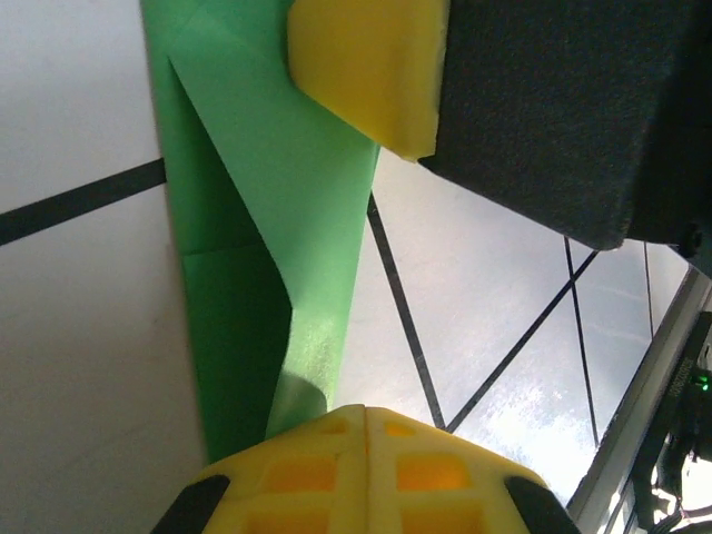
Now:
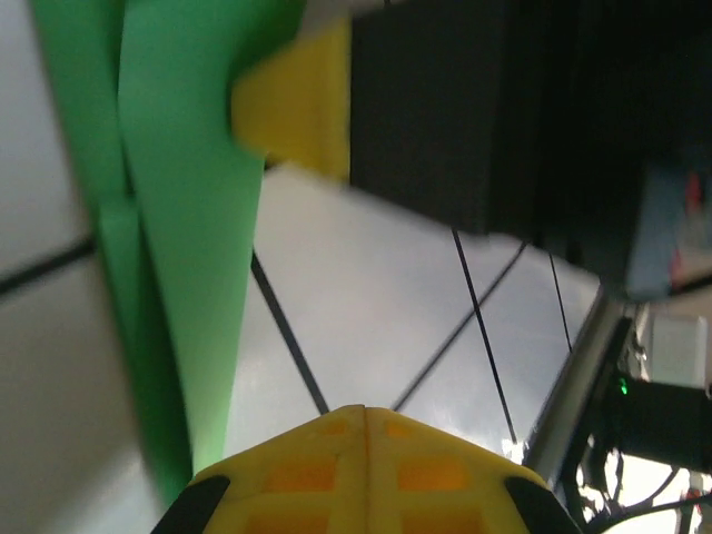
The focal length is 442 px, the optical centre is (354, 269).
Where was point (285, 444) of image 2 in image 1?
on the gripper
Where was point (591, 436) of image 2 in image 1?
[668, 435]
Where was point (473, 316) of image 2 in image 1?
[567, 290]
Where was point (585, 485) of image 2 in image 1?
[658, 487]
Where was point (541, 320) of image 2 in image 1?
[629, 303]
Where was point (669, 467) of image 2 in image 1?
out of view
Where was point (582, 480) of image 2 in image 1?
[656, 480]
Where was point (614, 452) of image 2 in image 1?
[690, 454]
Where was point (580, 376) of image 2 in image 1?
[659, 367]
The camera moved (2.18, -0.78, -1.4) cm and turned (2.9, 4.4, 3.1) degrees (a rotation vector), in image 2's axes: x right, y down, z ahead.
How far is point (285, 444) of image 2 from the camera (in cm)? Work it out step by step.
Same point in image 1: it moves with the camera, so can't triangulate
Depth ~ 7.4 cm
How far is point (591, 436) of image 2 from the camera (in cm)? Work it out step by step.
Same point in image 1: (668, 435)
Lens distortion: small
Without the rotation = (668, 435) rotated by (-2.9, -4.4, -3.1) degrees = (633, 436)
Parallax in x = 633 - 591 = 42 px
Pixels from centre = 633 - 354 = 279 px
Depth = (focal length * move right - pixels from centre * move ahead) / parallax = (442 * 2.18 - 279 * (-1.4)) / 42 = (963.56 - (-390.6)) / 42 = 1354.16 / 42 = 32.2 cm
